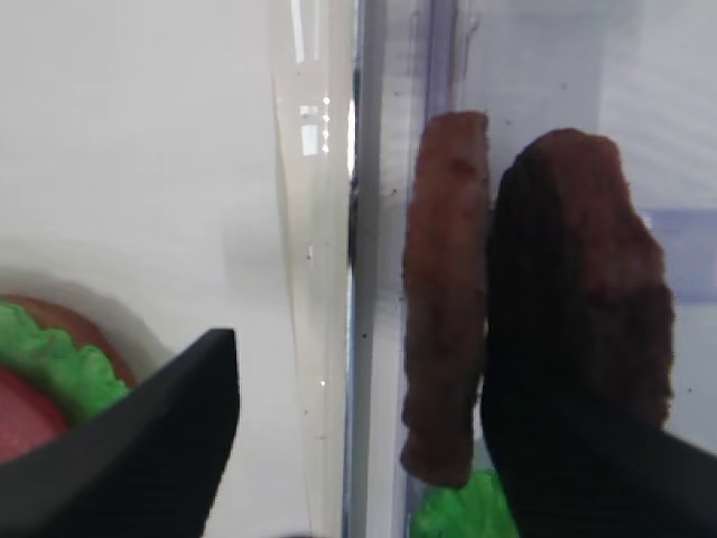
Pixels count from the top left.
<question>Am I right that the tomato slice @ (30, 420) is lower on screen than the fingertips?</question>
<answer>Yes.</answer>
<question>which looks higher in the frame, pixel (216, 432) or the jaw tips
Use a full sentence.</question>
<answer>The jaw tips are higher in the frame.</answer>
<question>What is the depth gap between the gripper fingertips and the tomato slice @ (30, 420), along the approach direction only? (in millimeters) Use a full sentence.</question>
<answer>The remaining forward travel before the fingers are even with the tomato slice @ (30, 420) is 38 millimeters.</answer>
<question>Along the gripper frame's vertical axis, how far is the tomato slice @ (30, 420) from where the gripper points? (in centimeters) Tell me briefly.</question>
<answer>Move the gripper 4.6 centimeters down.</answer>
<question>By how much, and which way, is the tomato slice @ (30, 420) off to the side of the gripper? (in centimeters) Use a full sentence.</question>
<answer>With respect to the gripper tips, the lateral displacement of the tomato slice @ (30, 420) is 10.4 centimeters left.</answer>
